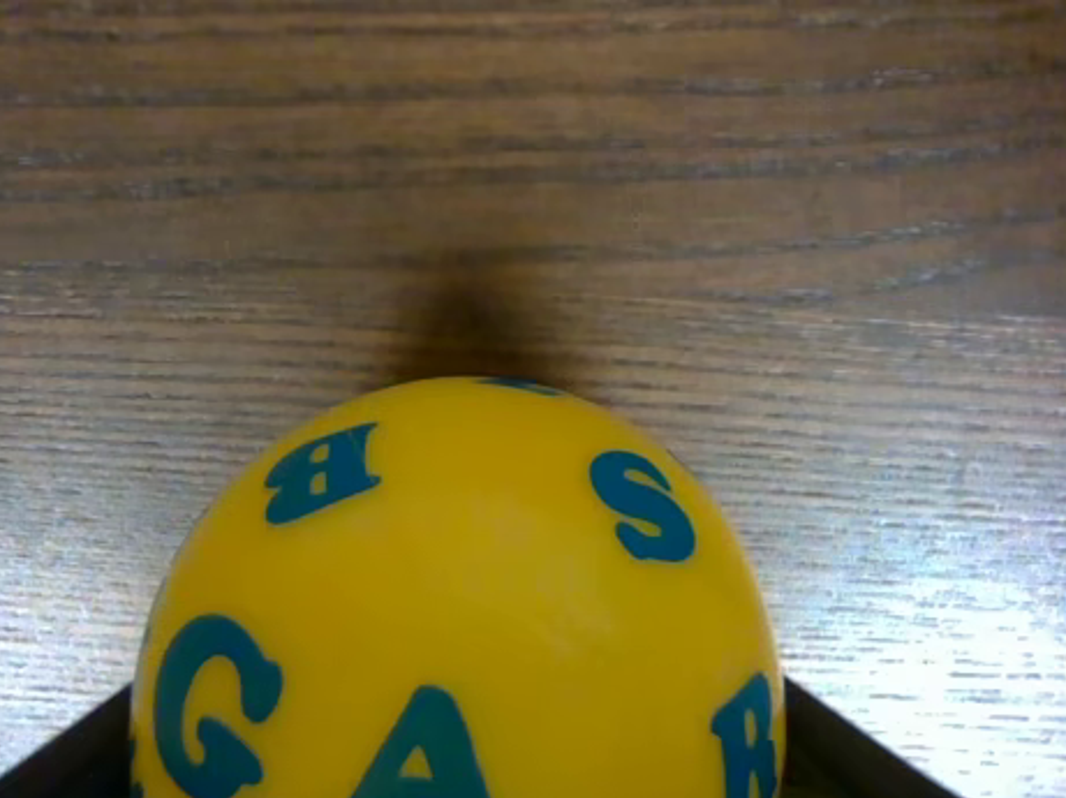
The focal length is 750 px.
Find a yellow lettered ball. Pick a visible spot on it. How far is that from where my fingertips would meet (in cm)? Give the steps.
Where the fingertips would meet: at (458, 683), depth ~ 9.5 cm
Yellow lettered ball: at (459, 651), depth ~ 6.3 cm
Ahead = object depth - fingertip depth = 6.3 - 9.5 = -3.2 cm
Right of the fingertips ~ 0.0 cm
Down from the fingertips ~ -1.4 cm
Straight-line distance = sqrt(ahead**2 + right**2 + down**2) = sqrt((-3.2)**2 + 0.0**2 + (-1.4)**2) = 3.5 cm
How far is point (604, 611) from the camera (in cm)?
6.5
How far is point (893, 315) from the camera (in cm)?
10.3
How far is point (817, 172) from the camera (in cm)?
9.8
